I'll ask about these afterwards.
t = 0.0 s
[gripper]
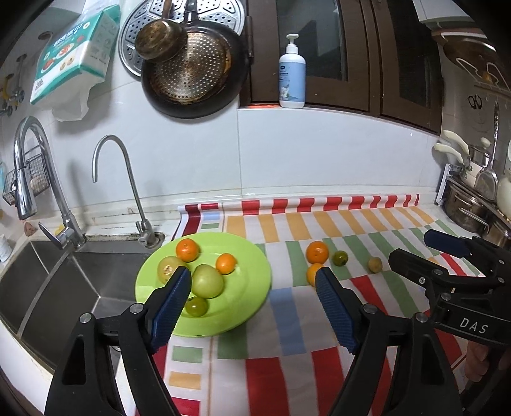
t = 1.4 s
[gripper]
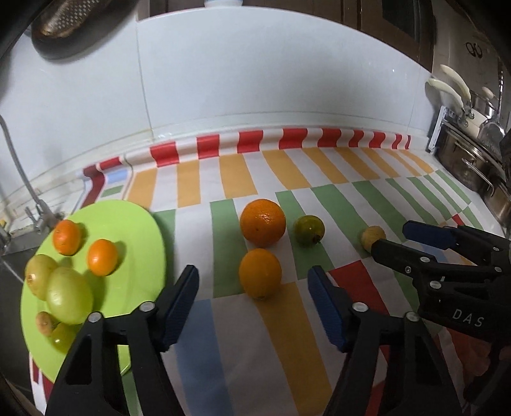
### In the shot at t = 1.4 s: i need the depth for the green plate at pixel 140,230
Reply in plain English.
17.1 cm from the camera.

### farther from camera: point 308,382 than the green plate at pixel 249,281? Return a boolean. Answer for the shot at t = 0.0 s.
False

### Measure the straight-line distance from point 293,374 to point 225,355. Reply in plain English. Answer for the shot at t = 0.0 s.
Somewhere around 8.4 cm.

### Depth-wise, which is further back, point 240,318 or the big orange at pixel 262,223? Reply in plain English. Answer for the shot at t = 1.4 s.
The big orange at pixel 262,223 sits farther back.

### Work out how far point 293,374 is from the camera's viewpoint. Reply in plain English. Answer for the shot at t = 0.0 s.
The depth is 16.9 cm.

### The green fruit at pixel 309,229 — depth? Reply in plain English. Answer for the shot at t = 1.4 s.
The depth is 16.7 cm.

